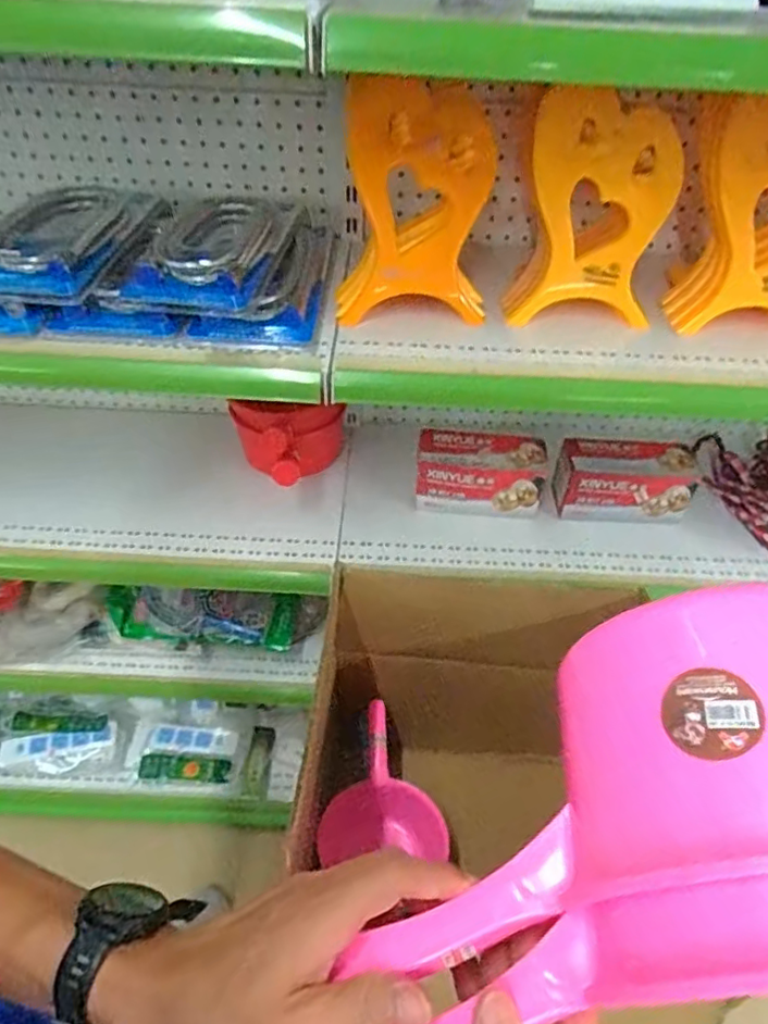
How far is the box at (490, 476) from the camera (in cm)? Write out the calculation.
Edges: (416, 466), (547, 477)
Real size ≈ 20.3 cm
Size in the image = √((547 - 416)² + (477 - 466)²) = 131 px
Focal length ≈ 630 px
Distance from the camera = focal length · real size / size in the image = 630 · 20.3 / 131 = 97.6 cm
